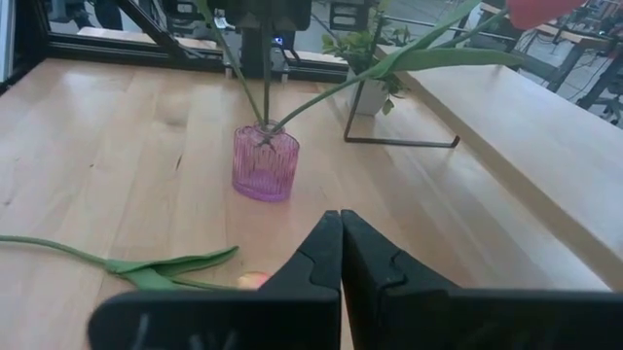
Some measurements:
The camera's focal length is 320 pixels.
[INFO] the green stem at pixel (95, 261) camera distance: 25.1 cm
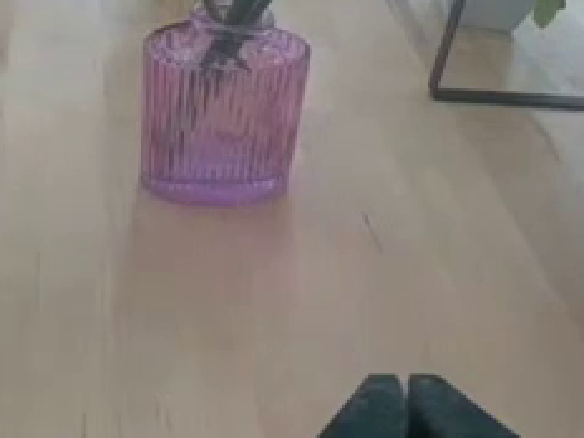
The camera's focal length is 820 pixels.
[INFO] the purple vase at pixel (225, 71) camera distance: 30.0 cm
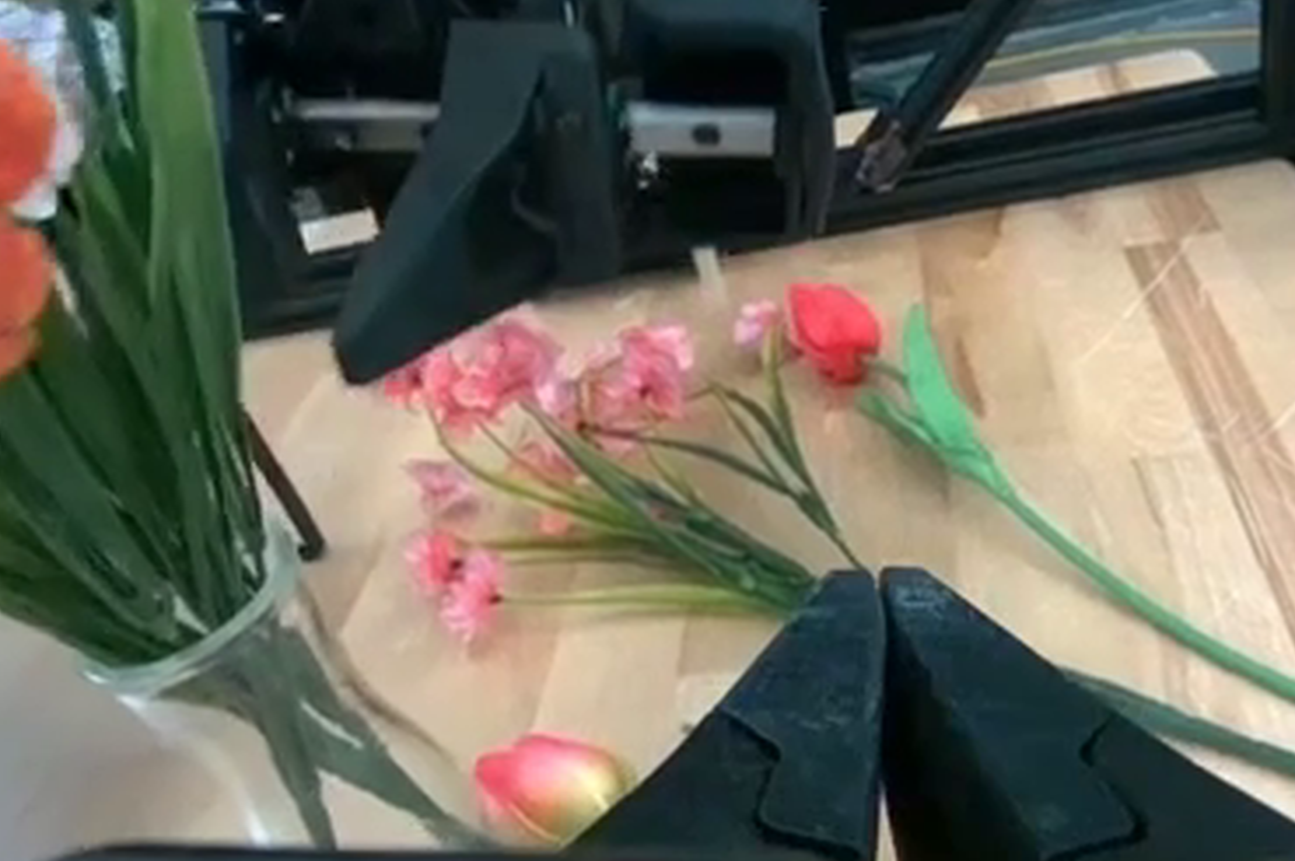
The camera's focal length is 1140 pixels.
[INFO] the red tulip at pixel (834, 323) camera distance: 47.9 cm
